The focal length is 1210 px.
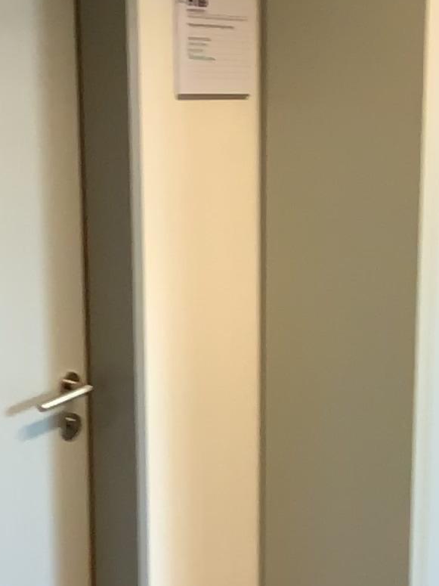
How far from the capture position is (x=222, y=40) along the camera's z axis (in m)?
2.47

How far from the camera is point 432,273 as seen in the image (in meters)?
2.33

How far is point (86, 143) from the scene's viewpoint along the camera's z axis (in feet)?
7.73

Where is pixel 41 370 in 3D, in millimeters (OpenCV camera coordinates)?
(-346, 150, 2373)

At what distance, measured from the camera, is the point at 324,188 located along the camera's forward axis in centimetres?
244

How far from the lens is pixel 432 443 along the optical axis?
239 cm

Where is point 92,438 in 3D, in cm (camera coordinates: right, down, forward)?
(-26, 29, 245)

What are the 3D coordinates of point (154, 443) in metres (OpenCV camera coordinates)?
(-0.13, 0.30, 2.43)

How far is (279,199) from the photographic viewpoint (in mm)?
2536

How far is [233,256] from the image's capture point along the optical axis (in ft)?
8.49

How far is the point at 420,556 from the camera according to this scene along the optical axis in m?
2.43

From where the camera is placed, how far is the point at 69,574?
8.16 ft
